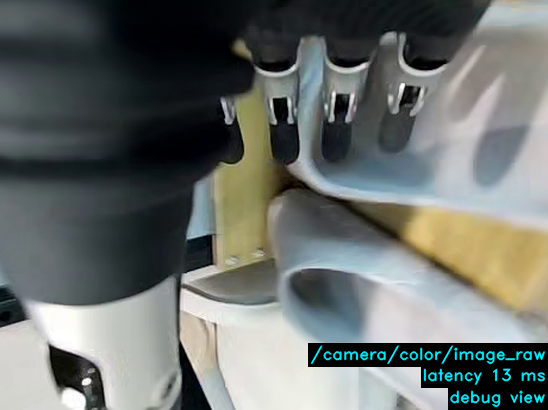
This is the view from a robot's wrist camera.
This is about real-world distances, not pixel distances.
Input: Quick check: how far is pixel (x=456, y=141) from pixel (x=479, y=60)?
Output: About 2.6 centimetres apart.
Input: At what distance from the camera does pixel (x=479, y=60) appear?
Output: Pixel (x=479, y=60) sits about 12.8 centimetres away.
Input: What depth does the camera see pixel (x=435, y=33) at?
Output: Around 7.8 centimetres.
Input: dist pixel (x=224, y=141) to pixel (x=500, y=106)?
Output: 10.5 centimetres
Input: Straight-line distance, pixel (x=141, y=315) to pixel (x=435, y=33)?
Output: They're about 7.6 centimetres apart.
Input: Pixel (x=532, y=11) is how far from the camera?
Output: Estimated at 11.3 centimetres.
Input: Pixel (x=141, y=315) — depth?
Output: 5.2 centimetres or so.
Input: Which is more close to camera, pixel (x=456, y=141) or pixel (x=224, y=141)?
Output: Pixel (x=224, y=141) is closer to the camera.
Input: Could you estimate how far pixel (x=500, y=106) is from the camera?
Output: I'd estimate 12.7 centimetres.
